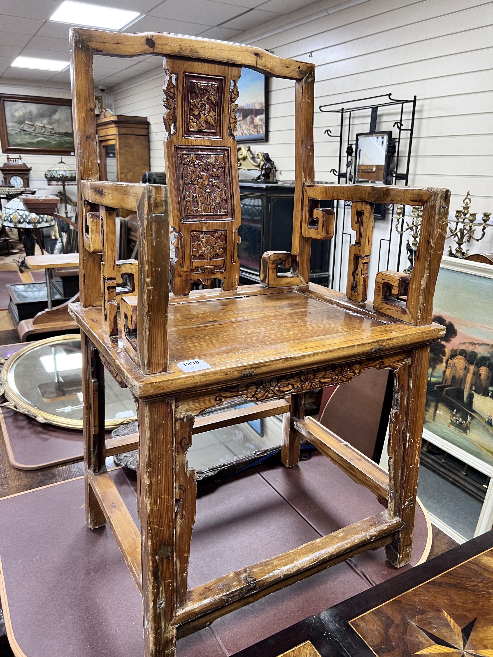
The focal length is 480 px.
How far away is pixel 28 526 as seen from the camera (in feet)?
4.62

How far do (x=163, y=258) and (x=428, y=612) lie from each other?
2.59ft

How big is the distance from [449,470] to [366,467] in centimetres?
142

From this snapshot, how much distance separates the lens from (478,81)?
2.36m

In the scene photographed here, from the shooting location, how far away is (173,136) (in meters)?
1.20

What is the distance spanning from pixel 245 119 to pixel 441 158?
230cm

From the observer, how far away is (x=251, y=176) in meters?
4.07

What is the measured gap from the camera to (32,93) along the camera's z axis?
7836 mm

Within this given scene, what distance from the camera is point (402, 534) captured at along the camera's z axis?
1.24 metres

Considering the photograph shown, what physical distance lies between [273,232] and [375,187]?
7.13 ft

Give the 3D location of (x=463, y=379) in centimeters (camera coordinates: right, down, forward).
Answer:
(88, 21, 197)

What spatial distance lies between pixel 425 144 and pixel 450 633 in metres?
2.48

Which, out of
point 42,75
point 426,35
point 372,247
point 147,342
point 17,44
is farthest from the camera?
point 42,75

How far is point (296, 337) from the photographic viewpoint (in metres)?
1.02

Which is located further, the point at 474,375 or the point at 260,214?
the point at 260,214

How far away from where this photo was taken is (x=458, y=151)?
2500 mm

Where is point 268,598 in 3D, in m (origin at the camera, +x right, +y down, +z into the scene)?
(0.05, 0.68, 1.21)

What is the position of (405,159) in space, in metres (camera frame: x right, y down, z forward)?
(0.92, -0.98, 2.81)

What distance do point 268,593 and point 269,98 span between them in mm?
3870

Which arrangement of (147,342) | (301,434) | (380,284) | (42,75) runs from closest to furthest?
(147,342)
(380,284)
(301,434)
(42,75)

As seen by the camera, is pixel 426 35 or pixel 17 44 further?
pixel 17 44

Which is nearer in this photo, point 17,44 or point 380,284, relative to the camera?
point 380,284

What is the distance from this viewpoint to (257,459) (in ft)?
5.71
